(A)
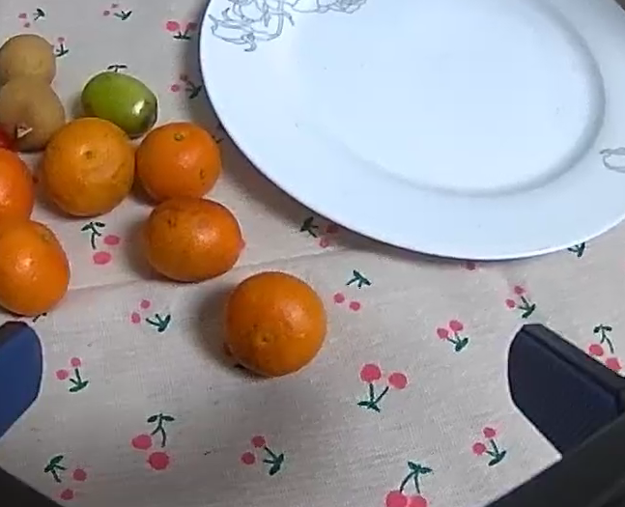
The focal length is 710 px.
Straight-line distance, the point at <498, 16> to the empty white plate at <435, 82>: 59 millimetres.
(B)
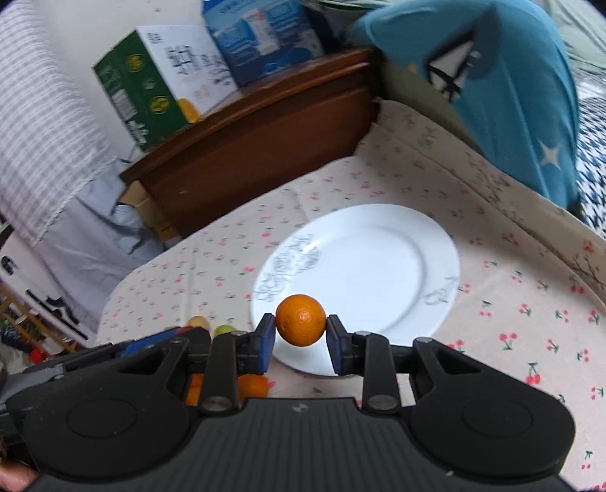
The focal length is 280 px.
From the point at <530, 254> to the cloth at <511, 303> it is 49 millimetres.
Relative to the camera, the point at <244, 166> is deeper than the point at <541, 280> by 284 millimetres.
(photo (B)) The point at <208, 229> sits 460 millimetres from the camera.
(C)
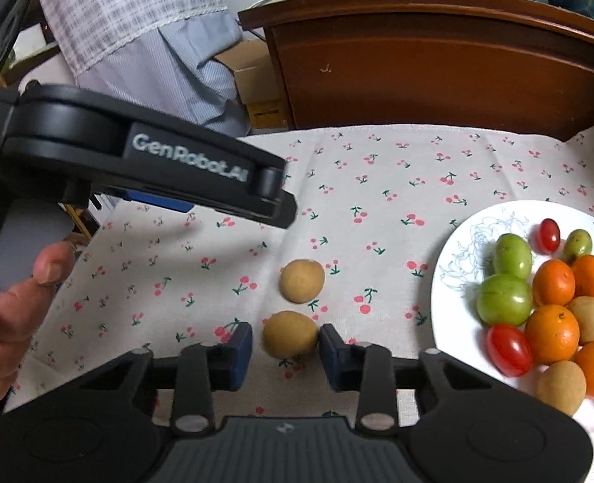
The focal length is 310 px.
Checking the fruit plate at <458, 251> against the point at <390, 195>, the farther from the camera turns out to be the point at <390, 195>.
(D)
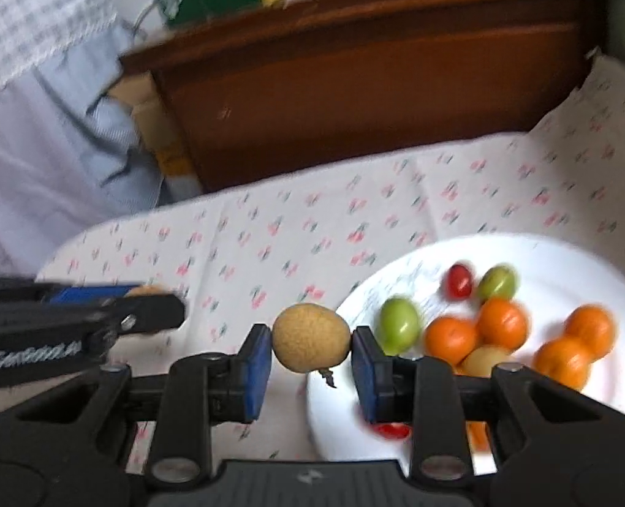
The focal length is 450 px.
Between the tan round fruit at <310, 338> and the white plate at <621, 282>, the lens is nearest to the tan round fruit.
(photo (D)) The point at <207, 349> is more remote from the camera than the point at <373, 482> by 258 millimetres.
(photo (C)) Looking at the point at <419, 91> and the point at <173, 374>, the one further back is the point at <419, 91>.
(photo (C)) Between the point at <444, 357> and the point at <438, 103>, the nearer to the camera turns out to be the point at <444, 357>.
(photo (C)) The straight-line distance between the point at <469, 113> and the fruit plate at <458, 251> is 232 millimetres.
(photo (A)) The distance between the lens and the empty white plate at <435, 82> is 294 millimetres.
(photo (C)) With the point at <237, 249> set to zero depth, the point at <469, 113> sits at 74 millimetres.
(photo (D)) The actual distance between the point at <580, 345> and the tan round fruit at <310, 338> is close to 151 millimetres.
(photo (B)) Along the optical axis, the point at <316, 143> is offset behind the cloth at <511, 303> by 259 millimetres.
